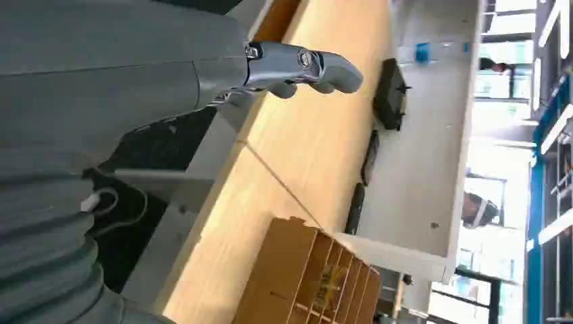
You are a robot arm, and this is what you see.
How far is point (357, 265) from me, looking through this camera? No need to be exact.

Around 19in.

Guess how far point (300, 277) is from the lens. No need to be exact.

Around 15in.

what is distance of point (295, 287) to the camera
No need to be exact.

Around 15in.

